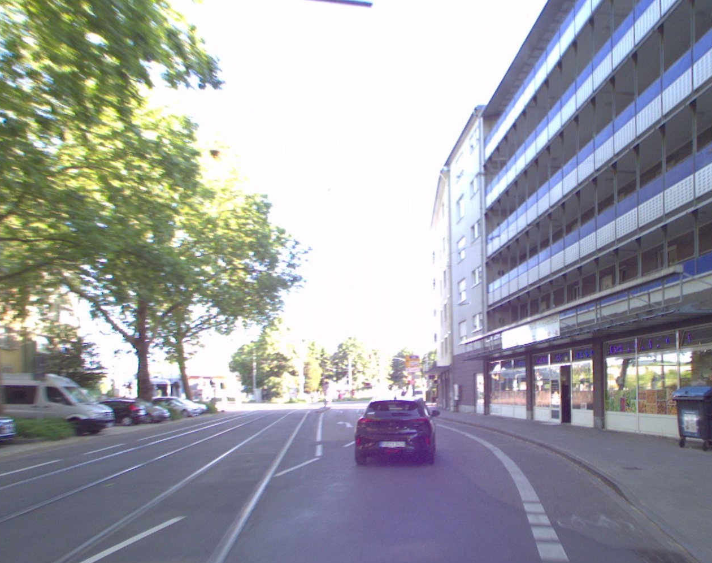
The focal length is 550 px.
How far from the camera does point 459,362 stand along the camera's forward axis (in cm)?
3703

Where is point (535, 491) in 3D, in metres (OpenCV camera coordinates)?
(2.82, 3.19, 7.88)

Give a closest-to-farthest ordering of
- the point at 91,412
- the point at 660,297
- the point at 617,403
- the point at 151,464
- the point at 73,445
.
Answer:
the point at 151,464 < the point at 660,297 < the point at 617,403 < the point at 73,445 < the point at 91,412

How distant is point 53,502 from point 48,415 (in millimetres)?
17194

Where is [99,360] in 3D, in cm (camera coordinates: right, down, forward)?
(-2113, 680, 4720)

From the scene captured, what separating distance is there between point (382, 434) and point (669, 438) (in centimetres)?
867

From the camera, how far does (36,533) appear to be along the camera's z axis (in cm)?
619

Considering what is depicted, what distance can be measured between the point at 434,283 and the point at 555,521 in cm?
5165

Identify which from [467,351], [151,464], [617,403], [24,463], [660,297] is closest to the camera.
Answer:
[151,464]

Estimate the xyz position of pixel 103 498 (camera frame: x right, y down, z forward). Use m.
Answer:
(-3.85, 3.28, 8.26)

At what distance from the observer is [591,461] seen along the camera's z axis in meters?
10.2

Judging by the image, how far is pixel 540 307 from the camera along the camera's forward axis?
78.1 feet

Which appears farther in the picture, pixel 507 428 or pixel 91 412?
pixel 91 412

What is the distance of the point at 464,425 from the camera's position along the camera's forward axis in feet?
81.0

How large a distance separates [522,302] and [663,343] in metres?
14.0

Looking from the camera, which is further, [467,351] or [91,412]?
[467,351]

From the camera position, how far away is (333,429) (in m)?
23.6

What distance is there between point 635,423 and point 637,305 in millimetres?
3574

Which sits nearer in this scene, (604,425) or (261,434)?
(604,425)

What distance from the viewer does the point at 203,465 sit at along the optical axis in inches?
465

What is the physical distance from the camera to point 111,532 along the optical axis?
20.2 ft

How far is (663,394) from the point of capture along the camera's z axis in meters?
14.7

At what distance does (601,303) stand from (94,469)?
52.4 feet
